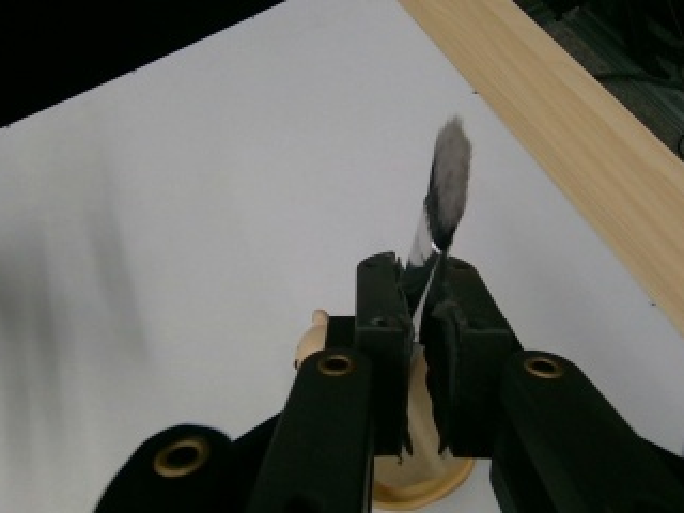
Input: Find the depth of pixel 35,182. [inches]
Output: Looks like 15.9in.
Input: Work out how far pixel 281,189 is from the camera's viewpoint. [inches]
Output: That's 14.0in.
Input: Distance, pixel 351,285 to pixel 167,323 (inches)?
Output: Best guess: 5.1in.
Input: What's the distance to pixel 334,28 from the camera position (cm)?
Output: Roughly 42.5cm from the viewpoint.
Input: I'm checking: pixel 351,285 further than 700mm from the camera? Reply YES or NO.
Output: NO.
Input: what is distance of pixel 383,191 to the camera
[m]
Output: Roughly 0.338m from the viewpoint.
